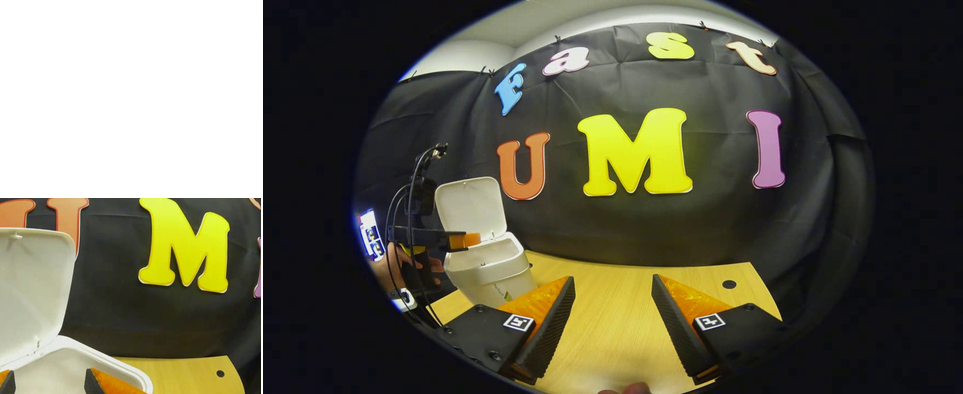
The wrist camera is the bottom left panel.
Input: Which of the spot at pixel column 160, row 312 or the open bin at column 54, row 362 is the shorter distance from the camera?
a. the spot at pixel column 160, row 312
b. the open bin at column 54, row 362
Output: b.
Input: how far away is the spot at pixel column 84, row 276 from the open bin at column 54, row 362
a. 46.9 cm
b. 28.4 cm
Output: b.
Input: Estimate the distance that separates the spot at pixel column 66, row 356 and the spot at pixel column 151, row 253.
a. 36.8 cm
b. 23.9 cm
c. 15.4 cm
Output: a.
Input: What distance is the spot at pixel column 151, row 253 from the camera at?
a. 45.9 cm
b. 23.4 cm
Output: a.
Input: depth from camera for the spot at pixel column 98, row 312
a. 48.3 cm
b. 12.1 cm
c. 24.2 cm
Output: a.
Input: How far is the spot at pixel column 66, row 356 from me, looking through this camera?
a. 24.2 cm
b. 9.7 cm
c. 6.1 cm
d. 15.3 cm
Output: a.
